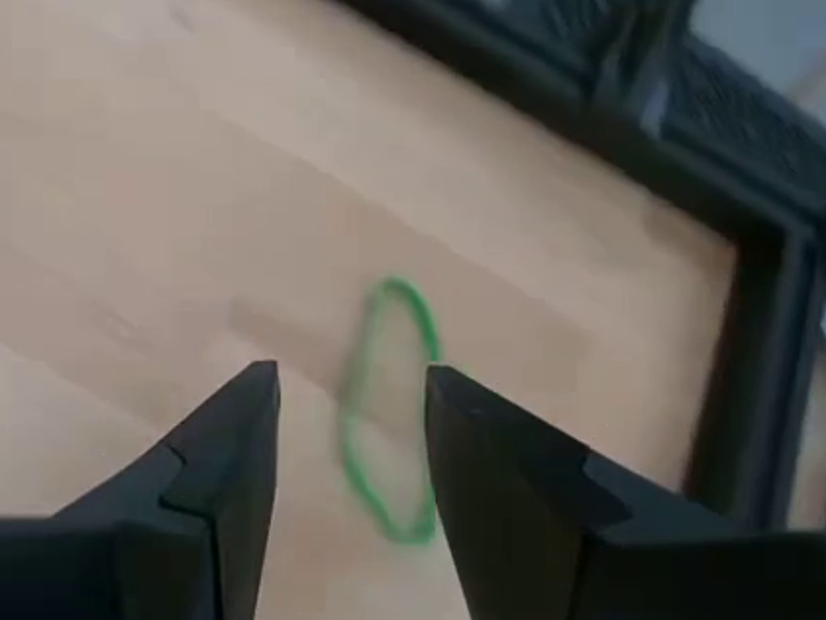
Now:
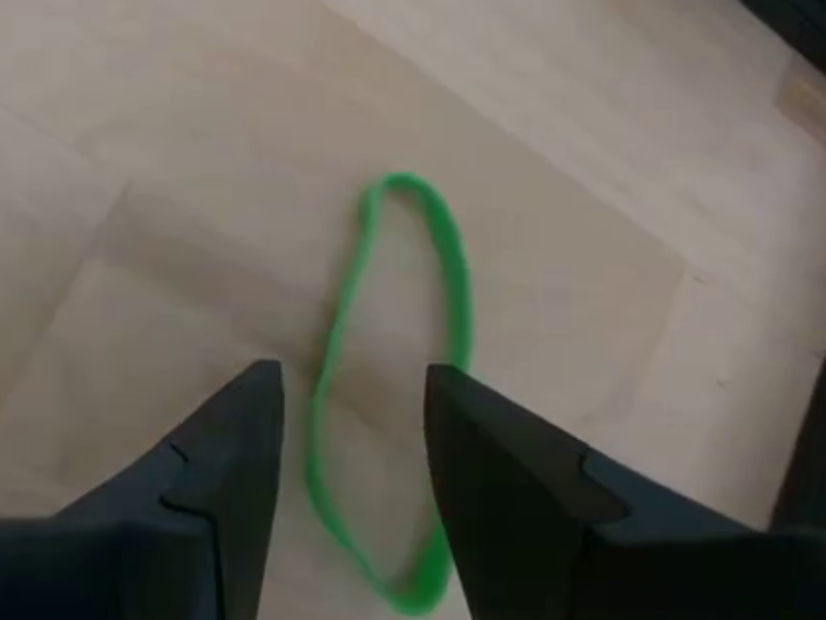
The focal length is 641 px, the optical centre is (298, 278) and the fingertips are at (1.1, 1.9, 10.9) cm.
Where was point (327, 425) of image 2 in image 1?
[359, 434]
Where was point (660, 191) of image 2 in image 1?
[566, 286]
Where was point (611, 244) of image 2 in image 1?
[535, 320]
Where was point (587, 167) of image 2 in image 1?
[513, 273]
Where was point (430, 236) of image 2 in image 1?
[414, 317]
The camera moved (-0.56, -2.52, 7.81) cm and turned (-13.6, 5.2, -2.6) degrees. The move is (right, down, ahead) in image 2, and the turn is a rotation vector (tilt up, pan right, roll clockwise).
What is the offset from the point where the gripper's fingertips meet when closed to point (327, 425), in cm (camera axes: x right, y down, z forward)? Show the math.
Same point in image 1: (359, 434)
Lens distortion: small
With the camera's turn undone = (359, 434) rotated by (13.6, -5.2, 2.6) degrees = (296, 280)
Disparity in y = 280 - 425 = -145 px
Pixels from centre = 280 - 278 = 2 px
Depth = (focal length · move down - pixels from centre · move ahead) / disparity = (641 · (-2.52) - 2 · 7.81) / (-145) = (-1615.32 - 15.62) / (-145) = -1630.94 / (-145) = 11.2 cm
Right of the camera = (x - centre x) · depth / focal length = (327 - 298) · 11.2 / 641 = 0.5 cm
Down from the camera = (y - centre y) · depth / focal length = (425 - 278) · 11.2 / 641 = 2.6 cm
From the fingertips = (right, down, depth) - fingertips = (0.5, 2.6, 11.2) - (1.1, 1.9, 10.9) = (-0.6, 0.7, 0.3) cm
Would the fingertips close on that exact spot? yes
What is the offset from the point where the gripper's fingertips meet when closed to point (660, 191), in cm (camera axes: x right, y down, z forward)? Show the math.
Same point in image 1: (566, 286)
Lens distortion: small
With the camera's turn undone = (566, 286) rotated by (13.6, -5.2, 2.6) degrees = (508, 145)
Disparity in x = 508 - 660 = -152 px
Pixels from centre = 508 - 298 = 210 px
Depth = (focal length · move right - pixels from centre · move ahead) / disparity = (641 · (-0.56) - 210 · 7.81) / (-152) = (-358.96 - 1640.1) / (-152) = -1999.06 / (-152) = 13.2 cm
Right of the camera = (x - centre x) · depth / focal length = (660 - 298) · 13.2 / 641 = 7.5 cm
Down from the camera = (y - centre y) · depth / focal length = (191 - 278) · 13.2 / 641 = -1.8 cm
From the fingertips = (right, down, depth) - fingertips = (7.5, -1.8, 13.2) - (1.1, 1.9, 10.9) = (6.4, -3.7, 2.3) cm
Would the fingertips close on that exact spot? no
